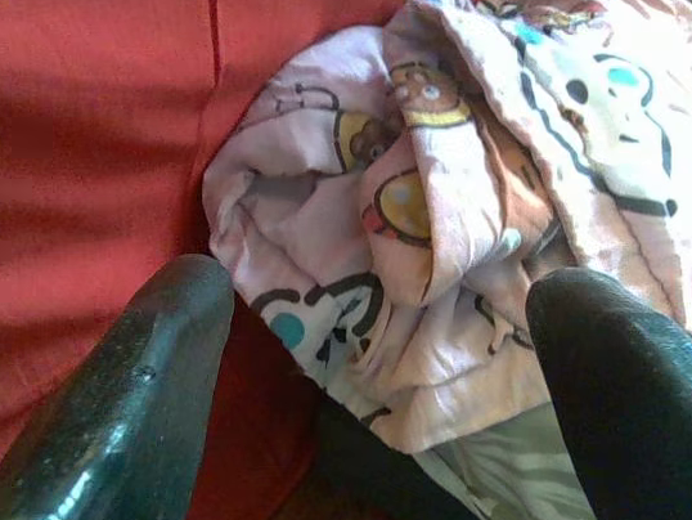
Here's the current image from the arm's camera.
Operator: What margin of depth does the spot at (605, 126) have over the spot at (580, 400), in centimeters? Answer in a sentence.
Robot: The depth gap between the spot at (580, 400) and the farther spot at (605, 126) is 28.8 cm.
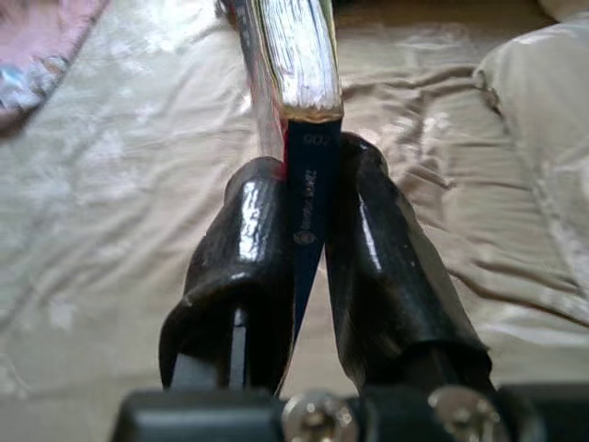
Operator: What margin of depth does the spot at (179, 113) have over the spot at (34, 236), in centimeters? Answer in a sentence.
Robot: The depth gap between the spot at (34, 236) and the farther spot at (179, 113) is 13.7 cm.
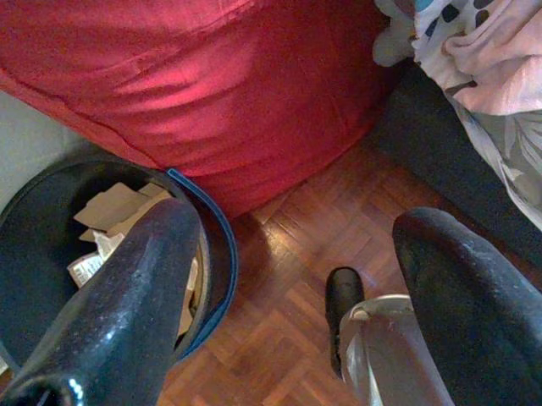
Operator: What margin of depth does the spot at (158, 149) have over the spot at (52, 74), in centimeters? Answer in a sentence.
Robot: The depth gap between the spot at (52, 74) and the farther spot at (158, 149) is 14.3 cm.
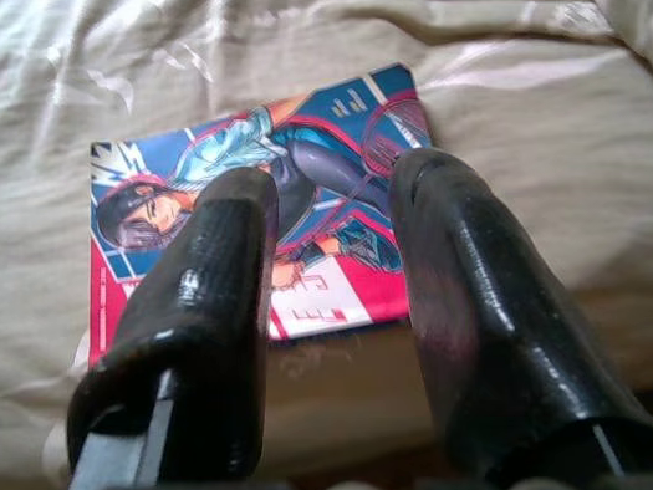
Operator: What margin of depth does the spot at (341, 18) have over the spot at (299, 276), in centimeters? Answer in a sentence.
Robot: The depth gap between the spot at (299, 276) and the farther spot at (341, 18) is 7.5 cm.
